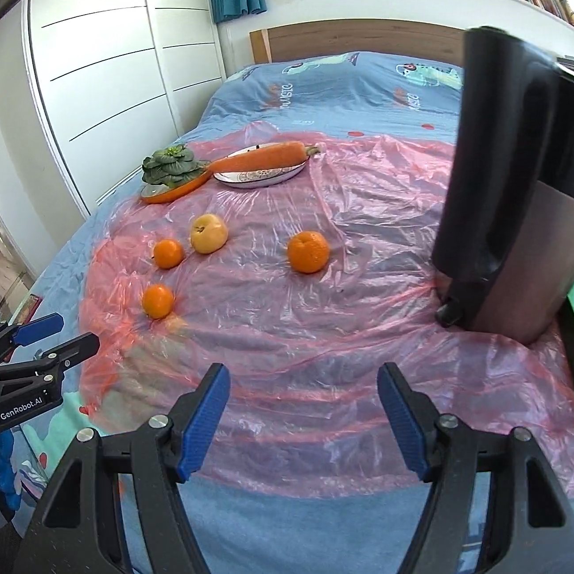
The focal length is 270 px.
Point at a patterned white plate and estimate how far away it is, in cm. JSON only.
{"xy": [258, 179], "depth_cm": 44.7}
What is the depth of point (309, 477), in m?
0.158
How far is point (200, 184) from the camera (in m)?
0.496
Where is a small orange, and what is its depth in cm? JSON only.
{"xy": [307, 249], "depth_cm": 27.5}
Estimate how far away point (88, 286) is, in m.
0.322
